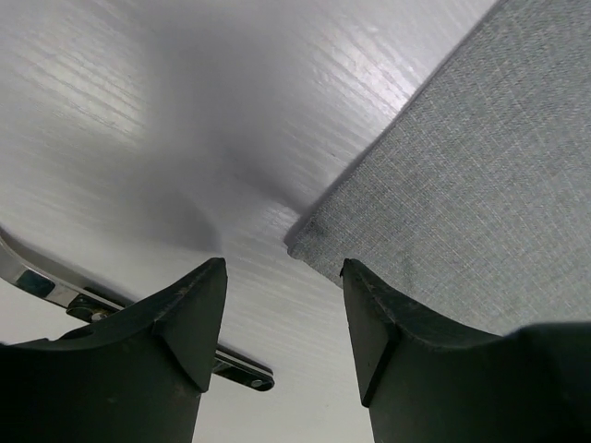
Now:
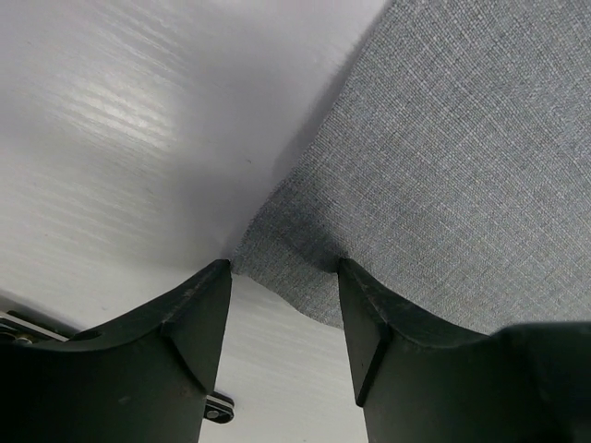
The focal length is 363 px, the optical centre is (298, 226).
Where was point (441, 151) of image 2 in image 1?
[490, 157]
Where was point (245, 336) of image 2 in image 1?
[295, 312]
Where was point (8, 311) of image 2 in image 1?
[84, 287]
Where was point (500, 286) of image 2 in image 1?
[513, 272]
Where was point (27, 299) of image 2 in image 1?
[102, 276]
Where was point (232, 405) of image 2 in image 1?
[272, 375]
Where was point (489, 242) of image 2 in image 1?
[513, 234]
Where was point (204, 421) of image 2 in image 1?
[243, 387]
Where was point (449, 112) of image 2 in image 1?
[503, 124]
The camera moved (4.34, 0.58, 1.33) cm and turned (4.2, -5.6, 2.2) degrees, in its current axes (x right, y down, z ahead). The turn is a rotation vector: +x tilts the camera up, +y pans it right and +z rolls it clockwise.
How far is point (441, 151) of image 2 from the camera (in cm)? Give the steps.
In image 1: (490, 157)
Lens distortion: small
Without the rotation = (490, 157) rotated by (-4.2, 5.6, -2.2) degrees = (533, 173)
Disparity in x = 533 − 441 = 92 px
Pixels from centre = 533 − 298 = 235 px
Depth = (focal length × move right − pixels from centre × move ahead) / disparity = (363 × 4.34 − 235 × 1.33) / 92 = (1575.42 − 312.55) / 92 = 1262.87 / 92 = 13.7 cm
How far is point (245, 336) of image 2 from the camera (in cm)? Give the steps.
In image 1: (295, 312)
Lens distortion: small
Without the rotation = (295, 312) rotated by (-4.2, 5.6, -2.2) degrees = (335, 340)
Disparity in x = 335 − 245 = 90 px
Pixels from centre = 335 − 298 = 37 px
Depth = (focal length × move right − pixels from centre × move ahead) / disparity = (363 × 4.34 − 37 × 1.33) / 90 = (1575.42 − 49.21) / 90 = 1526.21 / 90 = 17.0 cm
